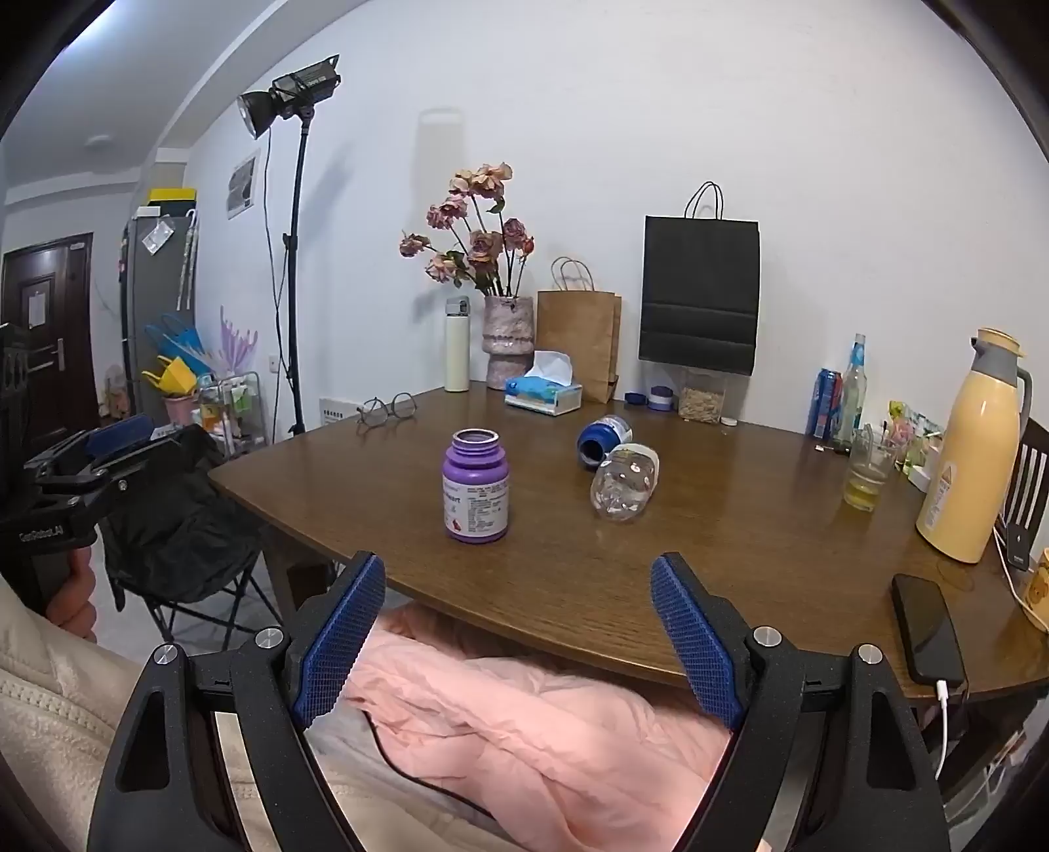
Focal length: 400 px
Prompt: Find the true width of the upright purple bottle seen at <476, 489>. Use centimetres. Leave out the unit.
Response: 6.1

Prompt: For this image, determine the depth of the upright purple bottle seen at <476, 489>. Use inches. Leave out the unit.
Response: 14.0

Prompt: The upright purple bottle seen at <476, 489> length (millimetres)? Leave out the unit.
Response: 109

